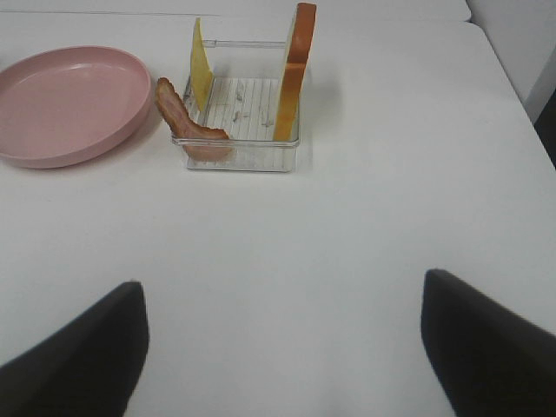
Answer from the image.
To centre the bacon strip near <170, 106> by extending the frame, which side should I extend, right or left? left
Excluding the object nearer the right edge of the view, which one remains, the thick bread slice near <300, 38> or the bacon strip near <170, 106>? the bacon strip
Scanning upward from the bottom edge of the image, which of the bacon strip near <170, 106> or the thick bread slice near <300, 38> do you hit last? the thick bread slice
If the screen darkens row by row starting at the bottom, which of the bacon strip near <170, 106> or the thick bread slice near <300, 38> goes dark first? the bacon strip
